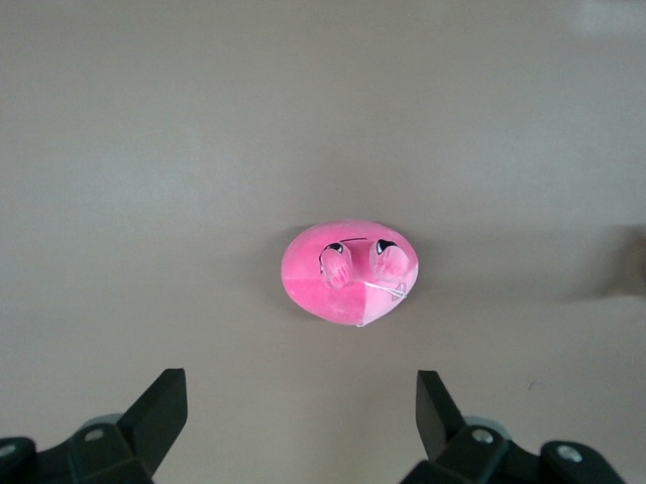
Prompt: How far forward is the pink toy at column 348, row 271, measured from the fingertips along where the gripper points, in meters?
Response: 0.305 m in the pointing direction.

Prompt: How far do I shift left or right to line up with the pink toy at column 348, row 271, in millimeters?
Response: Looks like 37 mm right.

